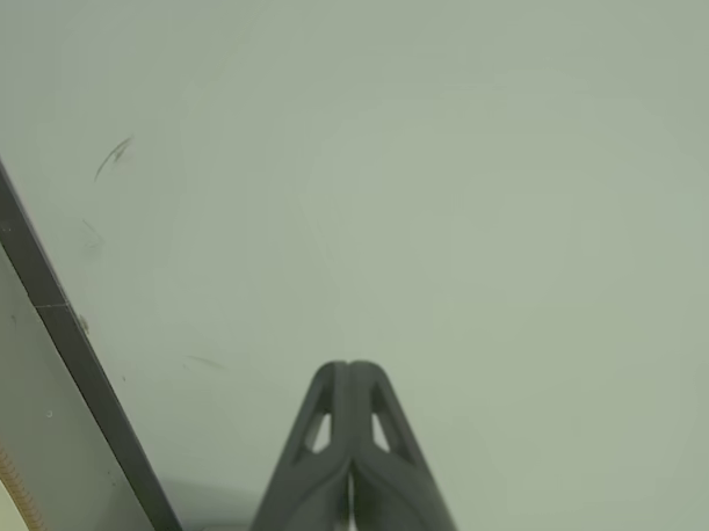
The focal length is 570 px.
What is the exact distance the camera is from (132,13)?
502 mm

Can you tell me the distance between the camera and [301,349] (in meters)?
0.652

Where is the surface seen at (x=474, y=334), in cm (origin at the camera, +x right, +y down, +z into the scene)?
(12.9, 7.5, 61.0)

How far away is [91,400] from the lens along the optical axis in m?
0.734

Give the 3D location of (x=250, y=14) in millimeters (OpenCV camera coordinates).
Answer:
(-87, -209, 489)

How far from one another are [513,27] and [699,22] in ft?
0.459

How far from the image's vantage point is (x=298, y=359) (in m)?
0.661

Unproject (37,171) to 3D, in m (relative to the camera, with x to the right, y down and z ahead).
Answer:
(-0.322, -0.096, 0.588)

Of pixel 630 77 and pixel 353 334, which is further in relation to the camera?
pixel 353 334

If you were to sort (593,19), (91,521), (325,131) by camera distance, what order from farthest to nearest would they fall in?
(91,521)
(325,131)
(593,19)

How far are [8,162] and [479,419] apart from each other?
583 millimetres

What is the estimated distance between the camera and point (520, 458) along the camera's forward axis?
68.5 centimetres

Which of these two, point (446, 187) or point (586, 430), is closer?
point (446, 187)

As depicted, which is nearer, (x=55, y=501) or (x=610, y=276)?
(x=610, y=276)

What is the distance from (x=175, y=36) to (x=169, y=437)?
0.504 m

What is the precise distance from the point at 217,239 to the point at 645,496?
1.961ft

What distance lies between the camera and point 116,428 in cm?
75.8

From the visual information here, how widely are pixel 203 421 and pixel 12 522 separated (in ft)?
1.012

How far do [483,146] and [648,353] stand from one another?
28.5 cm

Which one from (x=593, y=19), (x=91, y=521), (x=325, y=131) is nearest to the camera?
(x=593, y=19)

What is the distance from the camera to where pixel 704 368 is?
587 millimetres

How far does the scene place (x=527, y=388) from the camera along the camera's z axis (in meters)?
0.634

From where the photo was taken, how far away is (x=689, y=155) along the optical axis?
0.490m
